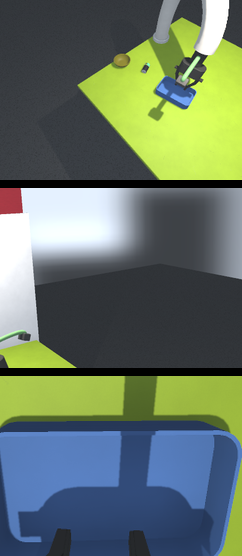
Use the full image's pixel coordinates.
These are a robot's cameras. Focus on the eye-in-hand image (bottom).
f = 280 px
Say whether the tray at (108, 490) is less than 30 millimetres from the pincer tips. No
